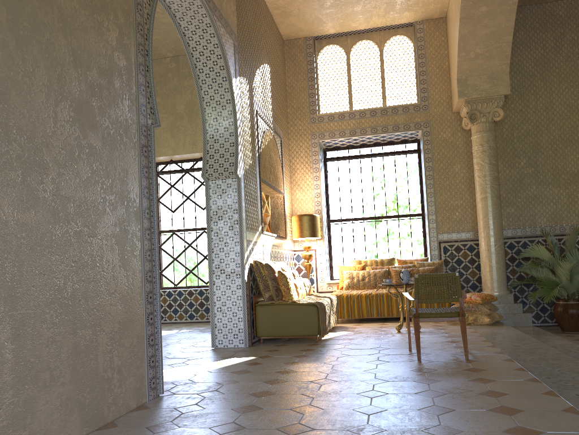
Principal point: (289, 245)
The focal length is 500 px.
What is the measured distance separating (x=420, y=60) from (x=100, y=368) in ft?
39.7

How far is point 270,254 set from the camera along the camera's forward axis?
1130cm

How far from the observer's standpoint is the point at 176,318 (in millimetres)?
14707

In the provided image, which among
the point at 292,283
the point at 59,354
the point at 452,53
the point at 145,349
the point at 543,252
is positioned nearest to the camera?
the point at 59,354

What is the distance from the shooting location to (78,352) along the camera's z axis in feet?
14.1

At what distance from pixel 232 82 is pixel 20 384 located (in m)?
6.78

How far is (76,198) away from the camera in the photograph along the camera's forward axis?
4.40m

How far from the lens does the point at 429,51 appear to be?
1356 centimetres

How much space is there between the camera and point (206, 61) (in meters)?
8.93

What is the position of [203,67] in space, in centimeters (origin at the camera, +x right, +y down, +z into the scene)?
(-154, -319, 901)

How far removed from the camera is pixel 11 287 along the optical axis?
3585 millimetres

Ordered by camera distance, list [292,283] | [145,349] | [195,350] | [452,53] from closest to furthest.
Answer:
[145,349]
[195,350]
[292,283]
[452,53]

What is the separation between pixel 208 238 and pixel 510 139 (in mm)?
8582

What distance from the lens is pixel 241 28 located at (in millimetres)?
10014

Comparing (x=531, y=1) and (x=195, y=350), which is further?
(x=531, y=1)

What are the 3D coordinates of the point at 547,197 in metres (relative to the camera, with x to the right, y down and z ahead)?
(6.60, -1.21, 12.81)

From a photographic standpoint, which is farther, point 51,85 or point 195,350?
point 195,350

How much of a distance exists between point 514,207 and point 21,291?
12.2m

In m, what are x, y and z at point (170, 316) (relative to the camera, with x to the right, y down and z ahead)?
(-3.51, 2.08, 14.75)

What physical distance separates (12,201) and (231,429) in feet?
8.27

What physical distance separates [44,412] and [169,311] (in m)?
11.1

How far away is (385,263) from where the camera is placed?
13.3 m

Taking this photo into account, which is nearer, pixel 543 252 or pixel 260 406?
pixel 260 406
